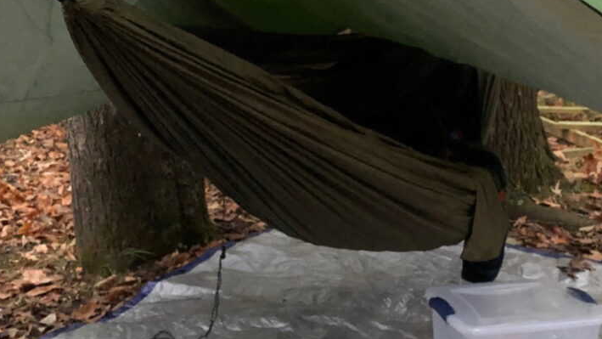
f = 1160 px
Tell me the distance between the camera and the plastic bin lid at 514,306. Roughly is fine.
10 ft.
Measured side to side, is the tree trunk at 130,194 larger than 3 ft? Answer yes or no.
No.
